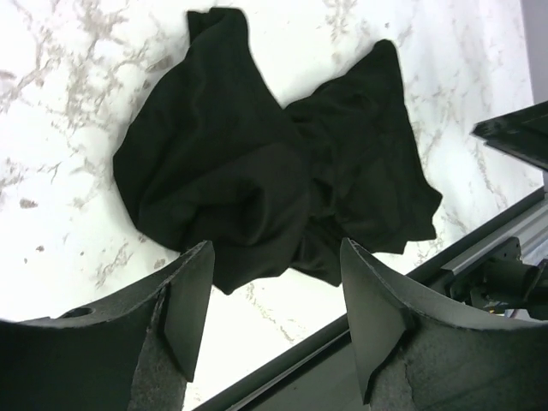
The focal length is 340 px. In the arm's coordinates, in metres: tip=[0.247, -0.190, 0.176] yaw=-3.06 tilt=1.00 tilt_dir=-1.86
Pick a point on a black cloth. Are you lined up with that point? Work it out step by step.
Black cloth: at (225, 167)
Spot straight below the gripper: (196, 234)
Offset right in the picture ~ 0.017 m
Offset up in the picture ~ 0.051 m
Picture right, in the arm's axes = (cos(yaw), sin(yaw)) = (cos(-3.06), sin(-3.06)) = (-0.997, -0.082)
Picture up, in the arm's axes = (-sin(yaw), cos(yaw)) = (0.082, -0.997)
Move = offset right * picture right + offset up * picture up = 0.017 * (-0.997, -0.082) + 0.051 * (0.082, -0.997) = (-0.013, -0.052) m
Goal = tip + move = (0.247, -0.190) + (-0.013, -0.052) = (0.234, -0.242) m
Length of the move = sqrt((-0.013)**2 + (-0.052)**2) = 0.054 m
Lined up (within 0.02 m)? 0.054 >= 0.02, so no
